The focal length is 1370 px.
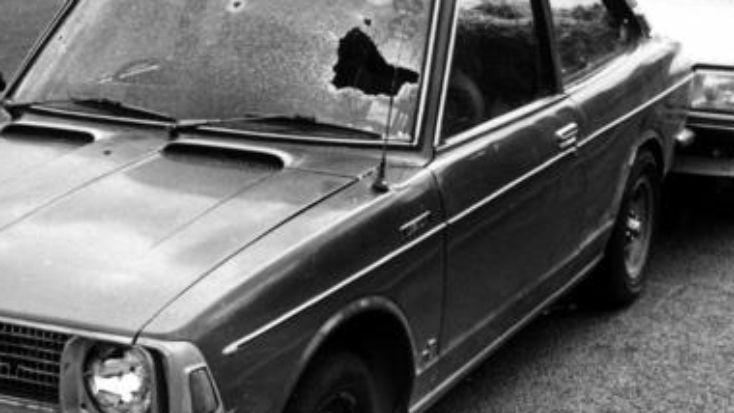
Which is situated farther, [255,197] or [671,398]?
[671,398]

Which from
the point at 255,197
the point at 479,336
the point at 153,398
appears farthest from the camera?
the point at 479,336

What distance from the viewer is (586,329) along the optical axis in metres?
5.63

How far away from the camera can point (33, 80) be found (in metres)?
4.54

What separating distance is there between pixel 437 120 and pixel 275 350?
108cm

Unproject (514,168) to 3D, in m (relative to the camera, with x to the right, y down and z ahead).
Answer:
(0.47, -0.12, 4.38)

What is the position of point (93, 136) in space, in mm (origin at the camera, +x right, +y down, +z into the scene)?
(-826, -213, 4101)

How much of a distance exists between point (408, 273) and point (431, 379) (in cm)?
40

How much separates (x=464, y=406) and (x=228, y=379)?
6.12 feet

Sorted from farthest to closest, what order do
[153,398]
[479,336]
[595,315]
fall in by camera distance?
[595,315] > [479,336] > [153,398]

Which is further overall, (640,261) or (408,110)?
(640,261)

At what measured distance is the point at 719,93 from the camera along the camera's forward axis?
6.58 meters

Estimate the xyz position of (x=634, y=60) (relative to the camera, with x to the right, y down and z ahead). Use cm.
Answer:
(108, -59, 558)

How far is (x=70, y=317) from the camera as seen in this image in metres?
3.04

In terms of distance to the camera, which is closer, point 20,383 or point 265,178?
point 20,383

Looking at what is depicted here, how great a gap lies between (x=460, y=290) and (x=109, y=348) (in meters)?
1.37

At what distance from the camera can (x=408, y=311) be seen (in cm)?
380

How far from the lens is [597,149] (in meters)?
5.05

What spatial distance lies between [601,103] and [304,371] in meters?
2.14

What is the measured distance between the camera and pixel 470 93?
4.28 metres

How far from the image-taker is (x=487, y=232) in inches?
167

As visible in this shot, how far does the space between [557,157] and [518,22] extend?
1.58ft

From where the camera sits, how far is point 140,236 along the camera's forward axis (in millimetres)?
3378
